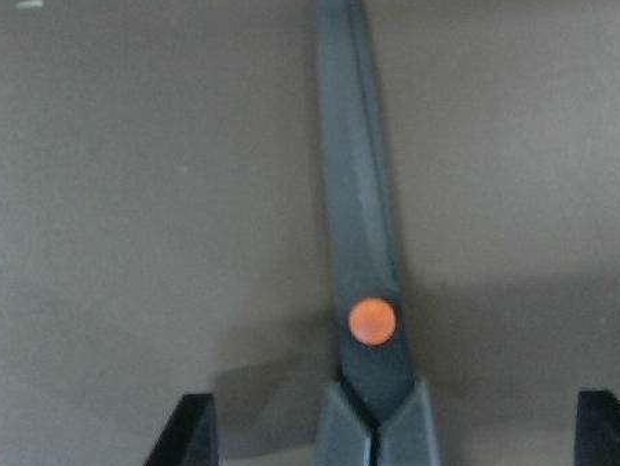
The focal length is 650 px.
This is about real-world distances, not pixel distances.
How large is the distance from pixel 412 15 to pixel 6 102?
0.09 metres

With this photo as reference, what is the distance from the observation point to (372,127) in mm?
136

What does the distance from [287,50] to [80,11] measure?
4.3cm

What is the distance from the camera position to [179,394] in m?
0.15

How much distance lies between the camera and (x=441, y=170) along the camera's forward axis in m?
0.14

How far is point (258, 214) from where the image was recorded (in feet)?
0.47

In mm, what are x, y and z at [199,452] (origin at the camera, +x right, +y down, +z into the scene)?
(-20, 40, 120)

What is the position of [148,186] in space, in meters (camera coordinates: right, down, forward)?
(-0.035, -0.010, 0.143)

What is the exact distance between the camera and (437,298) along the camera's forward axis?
0.477 ft

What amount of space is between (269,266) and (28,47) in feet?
0.22

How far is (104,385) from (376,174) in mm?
79

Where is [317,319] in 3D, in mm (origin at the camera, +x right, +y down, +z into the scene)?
(2, 20, 147)

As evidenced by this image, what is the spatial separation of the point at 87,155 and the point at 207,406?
0.06 meters

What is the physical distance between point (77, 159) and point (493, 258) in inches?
3.69

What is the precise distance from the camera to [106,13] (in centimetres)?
13.6

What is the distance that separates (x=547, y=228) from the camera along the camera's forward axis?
0.464ft

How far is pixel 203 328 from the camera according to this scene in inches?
5.85

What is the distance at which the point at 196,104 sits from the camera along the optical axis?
0.14 metres
